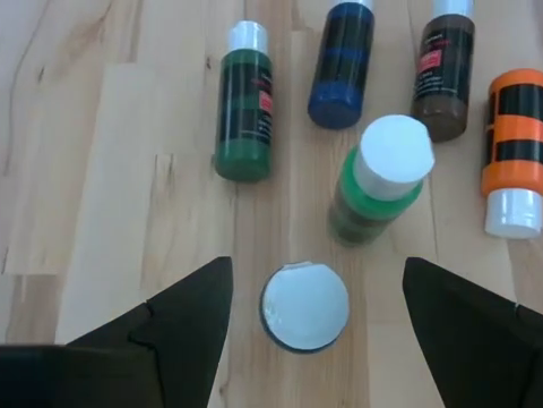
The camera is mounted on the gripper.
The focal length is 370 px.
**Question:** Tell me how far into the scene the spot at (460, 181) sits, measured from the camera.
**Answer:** 0.226 m

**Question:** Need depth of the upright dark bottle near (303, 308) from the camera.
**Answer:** 0.113 m

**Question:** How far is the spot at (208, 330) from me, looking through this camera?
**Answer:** 0.081 m

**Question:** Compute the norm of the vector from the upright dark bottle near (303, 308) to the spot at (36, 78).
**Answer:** 0.263 m

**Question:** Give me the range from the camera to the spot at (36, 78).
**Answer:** 0.267 m

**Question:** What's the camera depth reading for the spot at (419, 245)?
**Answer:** 0.215 m

